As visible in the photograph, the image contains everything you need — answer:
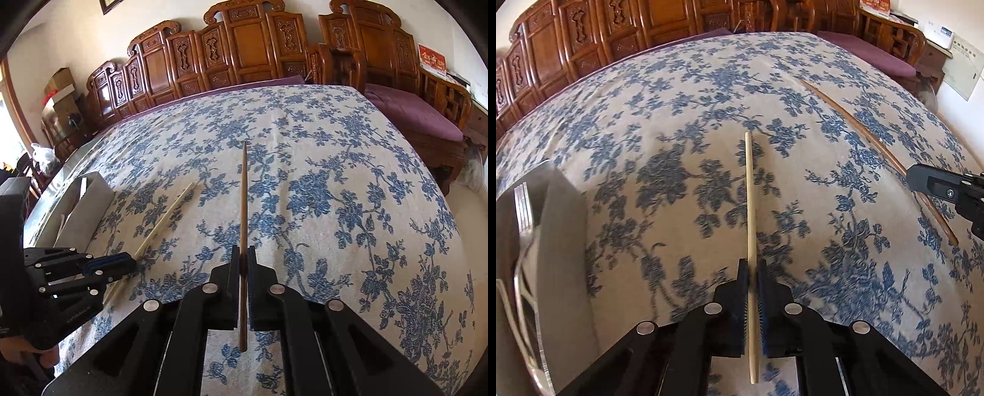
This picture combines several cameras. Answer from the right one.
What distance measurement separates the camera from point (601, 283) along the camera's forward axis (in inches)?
5.03

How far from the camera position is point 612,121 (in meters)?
0.245

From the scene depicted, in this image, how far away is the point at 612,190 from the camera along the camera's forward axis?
0.176 meters

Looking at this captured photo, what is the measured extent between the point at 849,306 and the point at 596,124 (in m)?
0.350

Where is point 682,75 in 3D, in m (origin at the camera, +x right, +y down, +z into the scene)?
(-0.094, -0.199, 0.304)

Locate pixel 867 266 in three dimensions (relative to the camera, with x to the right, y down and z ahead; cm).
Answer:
(8.8, 4.6, 12.6)

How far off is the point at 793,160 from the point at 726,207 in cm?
7.1

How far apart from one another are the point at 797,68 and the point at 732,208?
0.279m

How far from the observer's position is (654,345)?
0.059 metres

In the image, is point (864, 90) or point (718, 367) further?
point (864, 90)

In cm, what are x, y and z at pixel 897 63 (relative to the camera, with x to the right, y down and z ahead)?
(70.6, -64.2, 65.9)

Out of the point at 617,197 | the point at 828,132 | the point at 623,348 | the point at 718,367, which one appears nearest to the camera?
the point at 623,348

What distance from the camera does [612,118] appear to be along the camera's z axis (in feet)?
0.822

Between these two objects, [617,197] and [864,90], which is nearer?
[617,197]

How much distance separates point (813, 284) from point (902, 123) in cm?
25.1

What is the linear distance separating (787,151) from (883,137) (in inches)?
4.85

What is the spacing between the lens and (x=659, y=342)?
0.063m

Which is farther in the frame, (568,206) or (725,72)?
(725,72)

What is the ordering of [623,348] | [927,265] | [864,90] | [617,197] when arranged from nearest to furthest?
[623,348] → [927,265] → [617,197] → [864,90]

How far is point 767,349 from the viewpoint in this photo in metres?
0.064

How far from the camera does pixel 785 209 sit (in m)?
0.155

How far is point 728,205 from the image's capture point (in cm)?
15.9

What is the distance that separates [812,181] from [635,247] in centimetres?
14.7
